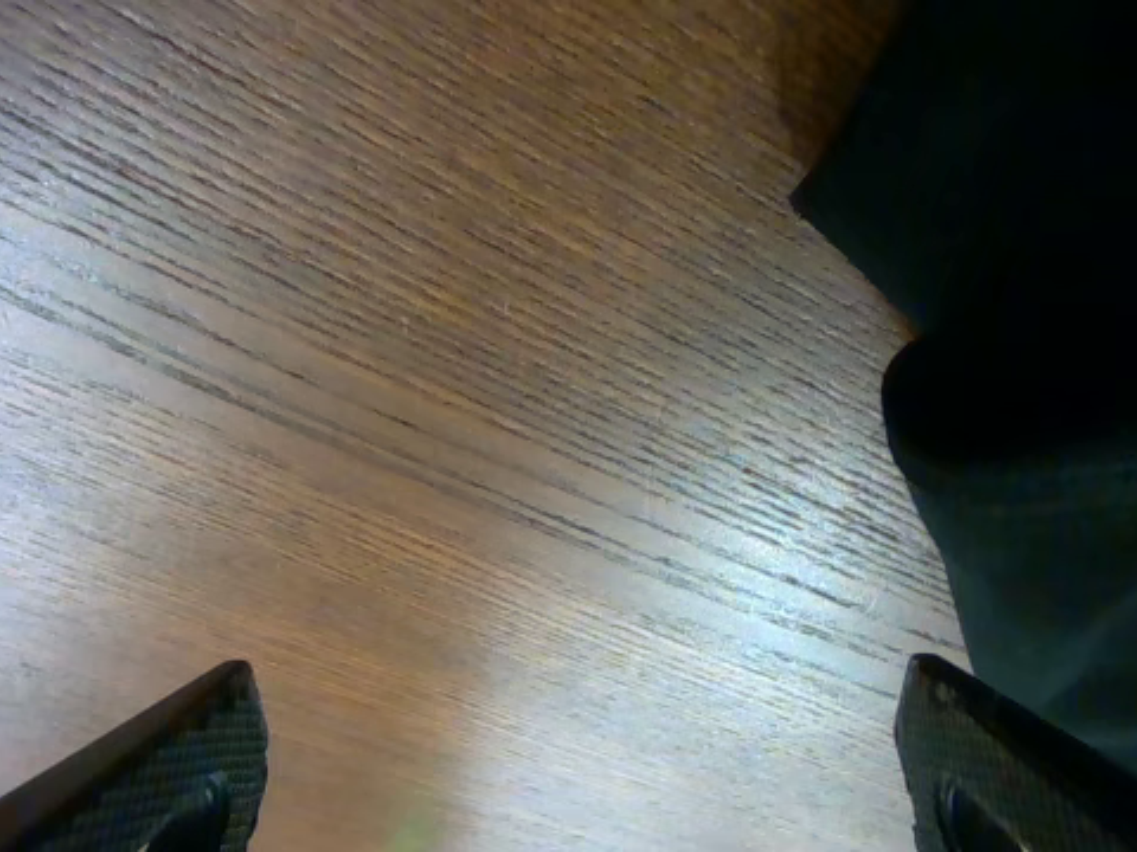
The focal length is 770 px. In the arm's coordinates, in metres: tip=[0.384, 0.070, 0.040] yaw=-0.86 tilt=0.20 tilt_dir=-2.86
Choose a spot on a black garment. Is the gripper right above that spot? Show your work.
Black garment: pixel (1071, 188)
Going straight down, the gripper lands at: (607, 453)
Gap right in the image ≈ 0.056 m
Gap up in the image ≈ 0.053 m
Image right, in the arm's axes = (cos(yaw), sin(yaw)) = (cos(-0.86), sin(-0.86)) = (0.652, -0.758)
Image up, in the arm's axes = (-sin(yaw), cos(yaw)) = (0.758, 0.652)
Move = gap right × image right + gap up × image up = 0.056 × (0.652, -0.758) + 0.053 × (0.758, 0.652) = (0.077, -0.008) m
Goal = tip + move = (0.384, 0.070) + (0.077, -0.008) = (0.461, 0.062) m
Length of the move = √(0.077² + (-0.008)²) = 0.077 m
Lined up (within 0.02 m)? 0.077 ≥ 0.02, so no
